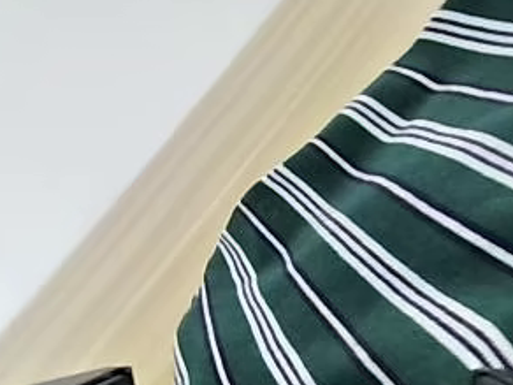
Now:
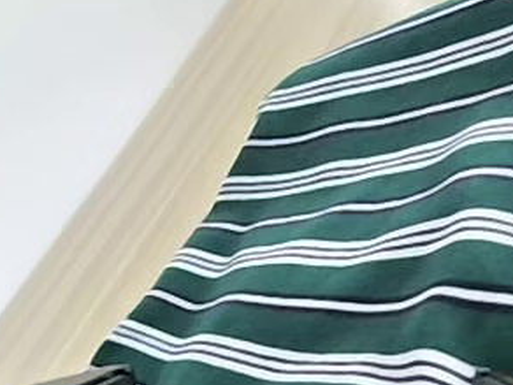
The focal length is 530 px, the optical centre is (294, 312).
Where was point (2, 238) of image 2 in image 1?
[41, 174]
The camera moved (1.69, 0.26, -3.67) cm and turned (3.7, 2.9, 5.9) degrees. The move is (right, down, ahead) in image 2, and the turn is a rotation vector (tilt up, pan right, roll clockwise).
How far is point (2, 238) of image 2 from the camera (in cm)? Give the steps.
Same point in image 1: (41, 174)
Lens distortion: small
With the camera's turn undone = (41, 174) rotated by (-3.7, -2.9, -5.9) degrees = (-1, 235)
Shift in x = -1 − 2 = -3 px, too small to triangulate
Estimated depth ≈ 57.0 cm
